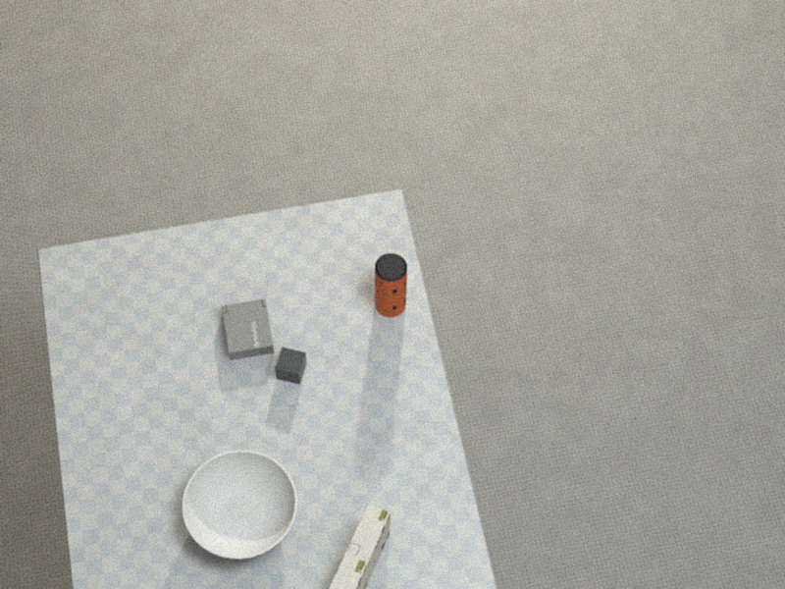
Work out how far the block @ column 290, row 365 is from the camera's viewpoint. 2.48 metres
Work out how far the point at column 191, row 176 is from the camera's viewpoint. 3.50 metres
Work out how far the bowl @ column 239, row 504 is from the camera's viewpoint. 2.41 metres
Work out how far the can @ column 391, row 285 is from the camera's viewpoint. 2.46 metres
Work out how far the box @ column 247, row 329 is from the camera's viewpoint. 2.52 metres
